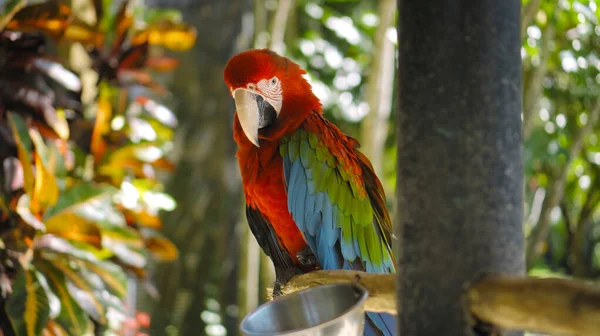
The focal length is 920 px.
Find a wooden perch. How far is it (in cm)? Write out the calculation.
Location: (367, 280)
Edges: (293, 277), (395, 293)
Size in pixels = sqrt((395 - 293)^2 + (293 - 277)^2) = 103 px
Real size ≈ 15.0 cm
Distance = focal length * real size / size in pixels = 920 * 15.0 / 103 = 134.0 cm
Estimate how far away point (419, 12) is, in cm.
117.2
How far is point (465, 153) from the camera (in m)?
1.155
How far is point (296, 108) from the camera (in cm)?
173.8
